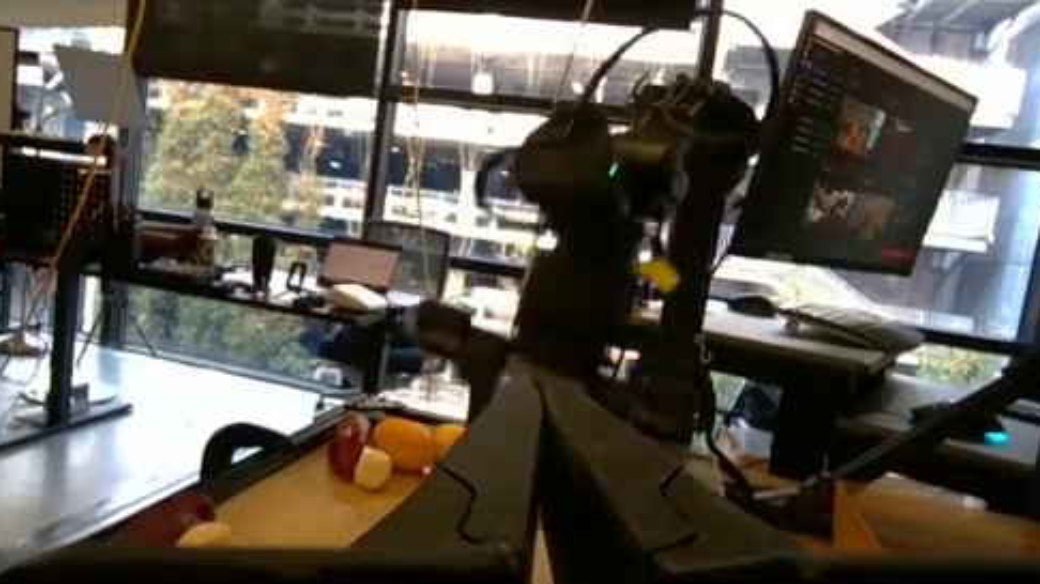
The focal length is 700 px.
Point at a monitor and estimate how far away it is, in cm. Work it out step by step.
Pixel: (867, 120)
Edge pixels: (814, 261), (895, 52)
Span in pixels = sqrt((895 - 814)**2 + (261 - 52)**2) = 224 px
True span ~ 34.4 cm
Distance from the camera = focal length * true span / span in pixels = 700 * 34.4 / 224 = 107.5 cm
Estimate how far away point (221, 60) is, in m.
3.514
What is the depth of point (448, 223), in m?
3.366
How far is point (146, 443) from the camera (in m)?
2.838
